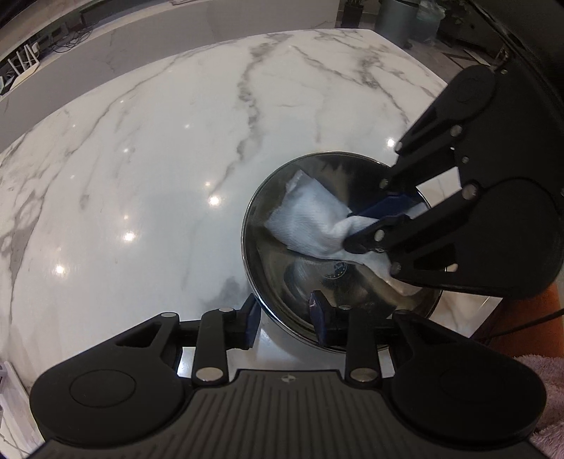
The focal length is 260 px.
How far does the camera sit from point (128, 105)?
28.9 centimetres

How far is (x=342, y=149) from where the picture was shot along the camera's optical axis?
10.60 inches

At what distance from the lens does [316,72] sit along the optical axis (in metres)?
0.338

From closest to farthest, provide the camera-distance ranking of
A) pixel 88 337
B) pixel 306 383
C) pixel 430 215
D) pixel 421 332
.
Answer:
pixel 306 383 → pixel 421 332 → pixel 430 215 → pixel 88 337

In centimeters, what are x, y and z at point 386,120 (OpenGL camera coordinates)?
(12.7, 14.8, -30.0)

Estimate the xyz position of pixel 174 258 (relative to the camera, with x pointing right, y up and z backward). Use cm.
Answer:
(-9.4, -1.8, -20.4)

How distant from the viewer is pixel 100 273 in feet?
0.627

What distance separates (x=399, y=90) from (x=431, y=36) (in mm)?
1875

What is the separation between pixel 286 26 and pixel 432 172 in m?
1.465

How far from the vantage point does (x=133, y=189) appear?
0.230 metres

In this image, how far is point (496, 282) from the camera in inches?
2.63

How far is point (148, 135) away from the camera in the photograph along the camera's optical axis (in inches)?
10.33

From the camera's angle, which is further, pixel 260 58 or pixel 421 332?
pixel 260 58

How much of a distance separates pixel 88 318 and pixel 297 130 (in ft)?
0.928

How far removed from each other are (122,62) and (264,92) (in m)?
1.144

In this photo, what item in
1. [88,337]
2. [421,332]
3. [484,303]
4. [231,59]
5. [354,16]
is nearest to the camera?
[421,332]

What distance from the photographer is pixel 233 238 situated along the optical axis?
0.707ft

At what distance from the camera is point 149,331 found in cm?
8.0

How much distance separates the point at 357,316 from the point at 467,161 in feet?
0.262

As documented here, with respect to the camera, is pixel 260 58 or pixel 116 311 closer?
pixel 116 311

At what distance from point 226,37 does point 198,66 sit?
103.8cm

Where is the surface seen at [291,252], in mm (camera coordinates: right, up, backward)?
(2, -11, -170)

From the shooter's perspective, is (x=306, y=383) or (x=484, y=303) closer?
(x=306, y=383)
